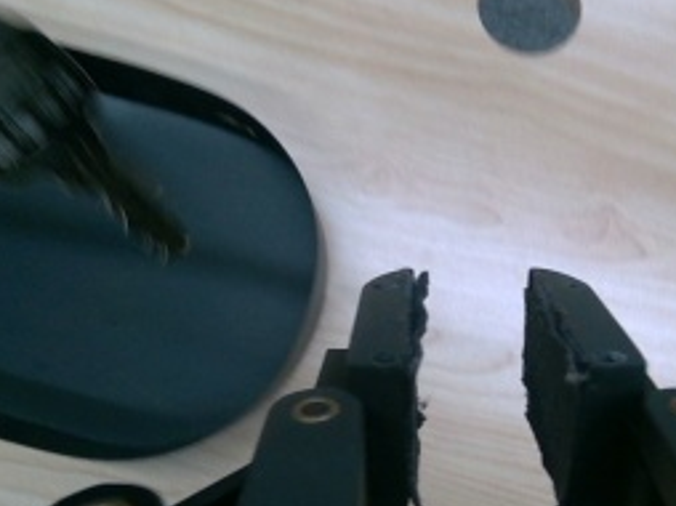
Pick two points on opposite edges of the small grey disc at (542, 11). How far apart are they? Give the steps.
Actual span ~ 5.0 cm
Edges: (477, 11), (581, 11)
Span in the image = 581 - 477 = 104 px
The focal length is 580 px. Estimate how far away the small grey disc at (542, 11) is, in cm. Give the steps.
Distance = focal length * actual span / span in the image = 580 * 5.0 / 104 = 27.9 cm
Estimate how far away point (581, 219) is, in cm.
26.2
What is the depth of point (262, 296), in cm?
25.2
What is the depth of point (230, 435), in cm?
24.4
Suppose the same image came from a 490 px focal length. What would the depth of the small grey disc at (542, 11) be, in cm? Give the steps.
Distance = focal length * actual span / span in the image = 490 * 5.0 / 104 = 23.6 cm
